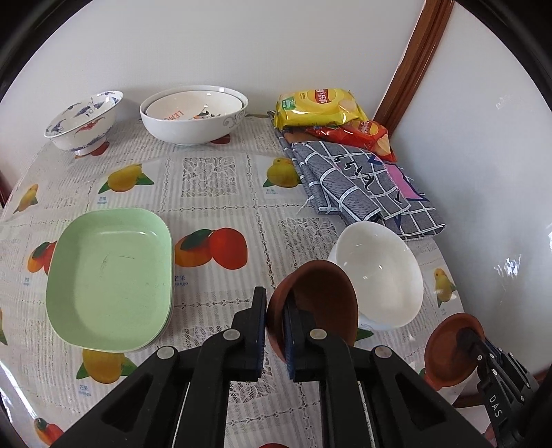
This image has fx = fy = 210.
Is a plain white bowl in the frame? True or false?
true
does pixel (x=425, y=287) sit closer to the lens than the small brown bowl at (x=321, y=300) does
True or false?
false
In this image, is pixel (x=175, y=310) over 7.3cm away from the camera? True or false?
true
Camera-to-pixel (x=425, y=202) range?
about 32.8cm
